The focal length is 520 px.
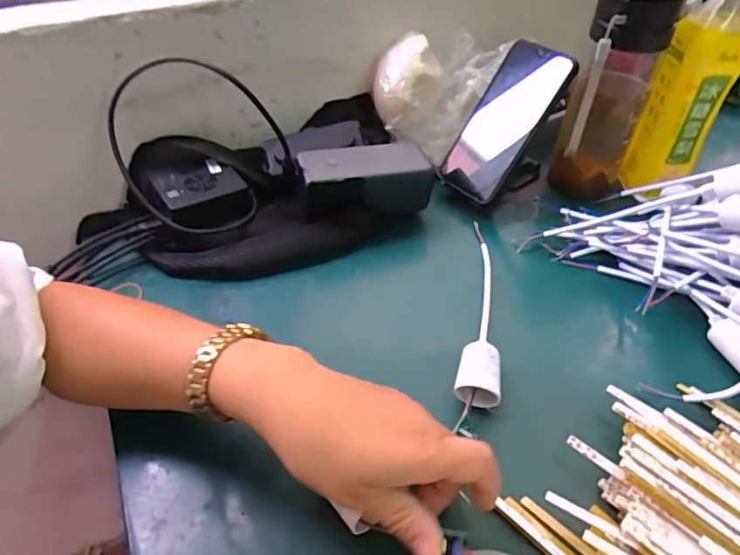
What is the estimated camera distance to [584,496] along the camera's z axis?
1.106 ft

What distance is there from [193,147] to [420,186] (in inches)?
8.92

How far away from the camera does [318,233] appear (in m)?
0.49

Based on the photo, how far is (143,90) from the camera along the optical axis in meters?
0.48

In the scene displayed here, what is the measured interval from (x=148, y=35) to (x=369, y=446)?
409 millimetres

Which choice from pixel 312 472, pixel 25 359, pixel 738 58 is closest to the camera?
pixel 312 472

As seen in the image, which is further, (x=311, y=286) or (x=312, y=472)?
(x=311, y=286)

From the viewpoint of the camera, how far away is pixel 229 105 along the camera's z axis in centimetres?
53.9

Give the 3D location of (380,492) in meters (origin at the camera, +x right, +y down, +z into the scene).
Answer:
(0.005, 0.112, 0.270)

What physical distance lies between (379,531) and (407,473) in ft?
0.25

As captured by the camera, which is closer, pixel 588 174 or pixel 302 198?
pixel 302 198

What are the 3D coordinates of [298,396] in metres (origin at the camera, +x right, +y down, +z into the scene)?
(-0.038, 0.063, 0.277)

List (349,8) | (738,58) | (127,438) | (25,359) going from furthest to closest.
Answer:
(349,8) > (738,58) > (127,438) > (25,359)

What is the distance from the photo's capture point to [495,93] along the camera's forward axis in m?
0.56

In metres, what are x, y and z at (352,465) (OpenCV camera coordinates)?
(-0.009, 0.095, 0.264)

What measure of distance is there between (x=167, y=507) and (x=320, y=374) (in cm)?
14.3

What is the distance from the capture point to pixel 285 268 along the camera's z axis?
486 millimetres

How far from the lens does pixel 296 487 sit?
337 mm

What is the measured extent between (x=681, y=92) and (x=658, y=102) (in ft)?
0.09

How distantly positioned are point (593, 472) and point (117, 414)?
32.5 centimetres

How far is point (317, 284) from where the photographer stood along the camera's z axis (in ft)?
1.59

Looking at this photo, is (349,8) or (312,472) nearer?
(312,472)

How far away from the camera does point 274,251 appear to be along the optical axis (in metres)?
0.48
